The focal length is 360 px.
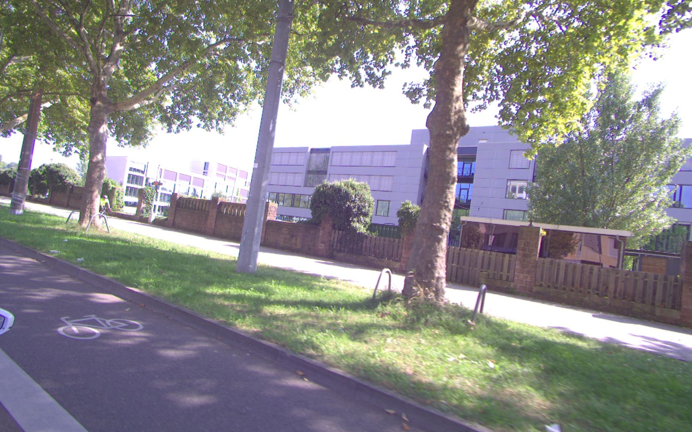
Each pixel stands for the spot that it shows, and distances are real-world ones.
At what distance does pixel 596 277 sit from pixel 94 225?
18612 millimetres

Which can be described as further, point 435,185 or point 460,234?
point 460,234

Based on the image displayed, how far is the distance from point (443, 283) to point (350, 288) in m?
3.70

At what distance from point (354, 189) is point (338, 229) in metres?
2.14

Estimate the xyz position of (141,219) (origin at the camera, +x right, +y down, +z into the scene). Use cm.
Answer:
(-1630, -45, 2810)

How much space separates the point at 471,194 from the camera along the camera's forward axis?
48322 millimetres

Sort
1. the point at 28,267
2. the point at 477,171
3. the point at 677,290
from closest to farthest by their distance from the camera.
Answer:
the point at 28,267, the point at 677,290, the point at 477,171

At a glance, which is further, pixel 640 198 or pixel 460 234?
pixel 640 198

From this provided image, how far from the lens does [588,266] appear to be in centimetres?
1222

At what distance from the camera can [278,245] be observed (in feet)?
66.0

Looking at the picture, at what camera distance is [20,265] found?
6.91 meters

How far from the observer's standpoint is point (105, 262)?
24.7 feet

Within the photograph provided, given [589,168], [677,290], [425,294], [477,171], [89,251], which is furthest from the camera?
[477,171]

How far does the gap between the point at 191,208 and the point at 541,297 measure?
22.1m

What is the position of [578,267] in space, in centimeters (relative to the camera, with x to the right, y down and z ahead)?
(804, 140, 1239)

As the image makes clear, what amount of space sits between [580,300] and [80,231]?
18.2 meters

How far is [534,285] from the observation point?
13.1 m

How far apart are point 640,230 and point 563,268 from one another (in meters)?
13.7

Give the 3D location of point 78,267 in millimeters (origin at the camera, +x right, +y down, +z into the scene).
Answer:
(-5131, 763, 6782)

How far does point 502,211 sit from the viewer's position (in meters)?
45.9

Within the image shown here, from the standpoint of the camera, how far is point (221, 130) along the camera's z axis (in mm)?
22317

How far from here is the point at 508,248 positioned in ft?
48.8

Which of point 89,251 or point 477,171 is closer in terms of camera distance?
point 89,251
